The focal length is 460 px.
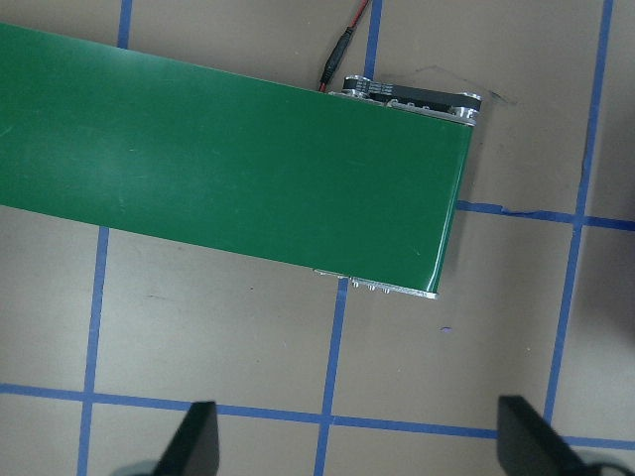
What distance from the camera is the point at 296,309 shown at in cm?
47.2

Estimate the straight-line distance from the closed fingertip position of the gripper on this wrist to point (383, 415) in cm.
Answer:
35.5

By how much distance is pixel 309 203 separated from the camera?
397mm

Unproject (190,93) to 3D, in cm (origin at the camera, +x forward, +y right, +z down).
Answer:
(38.7, -11.3, -11.9)

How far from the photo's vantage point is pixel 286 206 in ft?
1.298

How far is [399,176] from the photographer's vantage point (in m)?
0.398

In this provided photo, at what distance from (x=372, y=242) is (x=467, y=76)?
0.207m

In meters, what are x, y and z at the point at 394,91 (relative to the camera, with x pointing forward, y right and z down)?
(0.407, 0.063, -0.127)

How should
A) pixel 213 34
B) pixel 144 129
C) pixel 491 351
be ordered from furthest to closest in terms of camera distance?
pixel 491 351 > pixel 213 34 > pixel 144 129

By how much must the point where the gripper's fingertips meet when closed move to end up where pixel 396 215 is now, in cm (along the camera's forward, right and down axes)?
(24.0, 5.3, -7.7)

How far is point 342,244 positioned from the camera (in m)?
0.399

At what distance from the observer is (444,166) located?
1.310ft

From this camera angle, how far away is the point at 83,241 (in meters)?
0.456

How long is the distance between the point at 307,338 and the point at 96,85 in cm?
30.4

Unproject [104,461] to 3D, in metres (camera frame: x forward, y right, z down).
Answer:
(0.473, -0.227, 0.235)

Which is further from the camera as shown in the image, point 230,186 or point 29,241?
point 29,241

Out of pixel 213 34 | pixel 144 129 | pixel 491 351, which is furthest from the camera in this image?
pixel 491 351

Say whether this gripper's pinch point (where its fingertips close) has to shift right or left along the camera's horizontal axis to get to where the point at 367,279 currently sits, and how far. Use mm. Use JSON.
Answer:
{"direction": "right", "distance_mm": 28}

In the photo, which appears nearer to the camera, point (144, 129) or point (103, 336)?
point (144, 129)

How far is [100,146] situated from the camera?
1.265ft

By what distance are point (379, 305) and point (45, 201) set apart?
0.323 m

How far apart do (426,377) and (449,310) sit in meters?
0.075

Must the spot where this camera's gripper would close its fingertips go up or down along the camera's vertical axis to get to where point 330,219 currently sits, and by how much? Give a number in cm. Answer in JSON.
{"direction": "up", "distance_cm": 7.3}

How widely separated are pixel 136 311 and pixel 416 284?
11.00 inches

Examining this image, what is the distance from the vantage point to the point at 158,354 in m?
0.468

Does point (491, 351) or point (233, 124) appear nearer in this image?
point (233, 124)

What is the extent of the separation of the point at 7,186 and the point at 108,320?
158 mm
